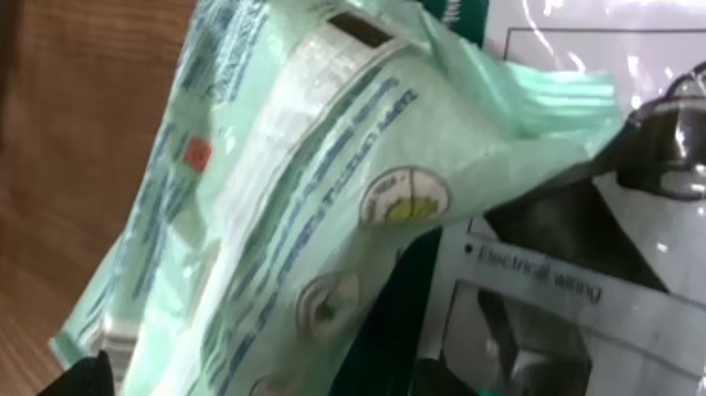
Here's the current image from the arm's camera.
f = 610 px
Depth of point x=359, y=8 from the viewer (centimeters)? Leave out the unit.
9.9
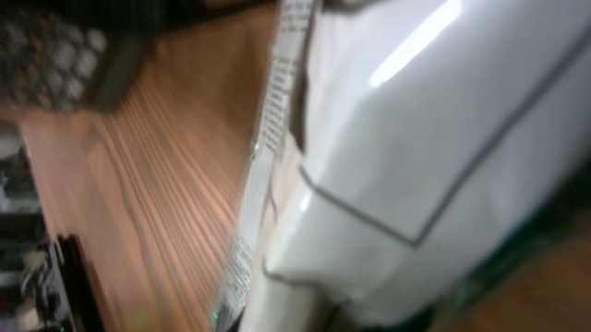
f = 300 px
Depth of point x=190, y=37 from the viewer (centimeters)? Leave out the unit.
32.0
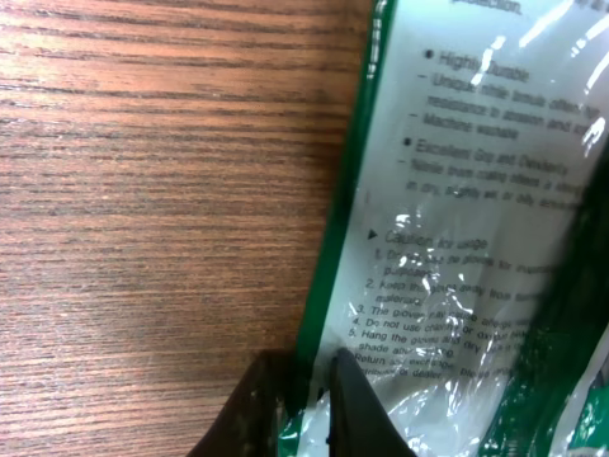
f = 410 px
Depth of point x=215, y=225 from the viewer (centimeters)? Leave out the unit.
8.6
